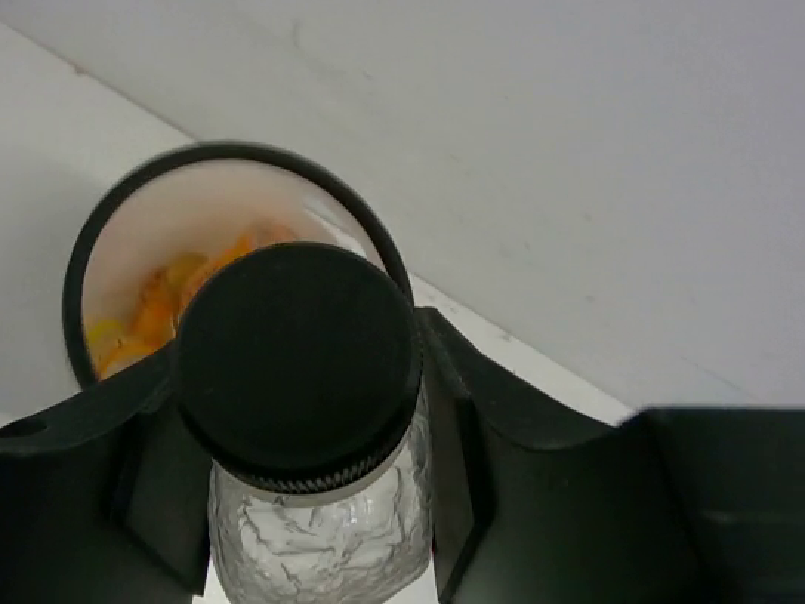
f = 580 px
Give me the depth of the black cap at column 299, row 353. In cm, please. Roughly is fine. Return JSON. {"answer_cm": 9}
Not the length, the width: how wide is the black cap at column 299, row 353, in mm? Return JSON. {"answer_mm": 35}
